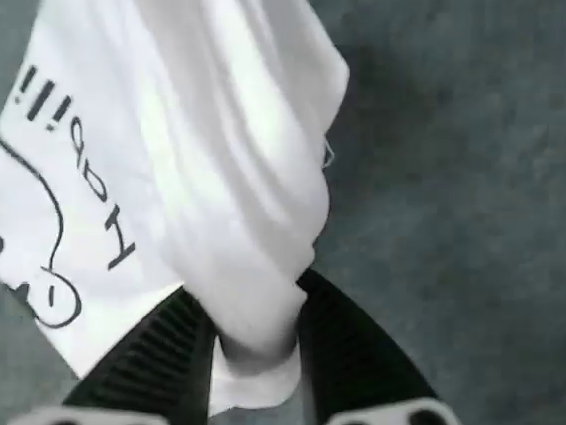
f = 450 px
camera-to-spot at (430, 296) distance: 19.5 centimetres
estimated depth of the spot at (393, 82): 18.4 centimetres
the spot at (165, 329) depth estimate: 10.2 centimetres
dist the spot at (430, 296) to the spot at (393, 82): 9.2 centimetres
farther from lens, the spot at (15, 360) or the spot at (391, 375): the spot at (15, 360)
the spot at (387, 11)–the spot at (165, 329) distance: 14.8 centimetres
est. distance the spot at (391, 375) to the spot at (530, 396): 14.9 centimetres
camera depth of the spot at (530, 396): 19.9 centimetres
